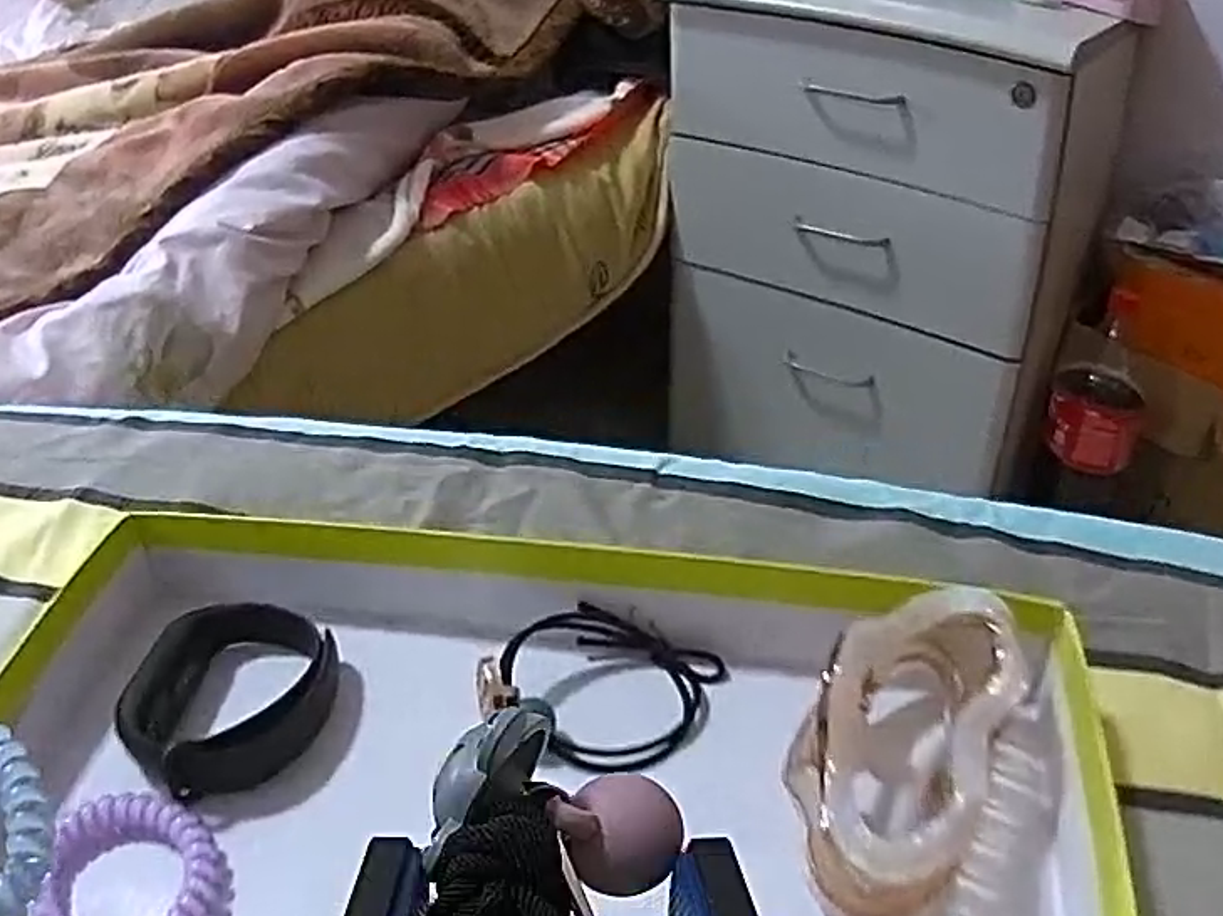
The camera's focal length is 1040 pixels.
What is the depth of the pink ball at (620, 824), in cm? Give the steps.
Physical size ≈ 1.5 cm
Edge pixels: (601, 777), (647, 887)
Size in the image = sqrt((647 - 601)^2 + (887 - 777)^2) = 119 px
Distance = focal length * physical size / size in the image = 1040 * 1.5 / 119 = 13.1 cm
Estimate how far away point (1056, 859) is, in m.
0.228
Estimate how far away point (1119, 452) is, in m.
0.929
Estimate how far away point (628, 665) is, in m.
0.286
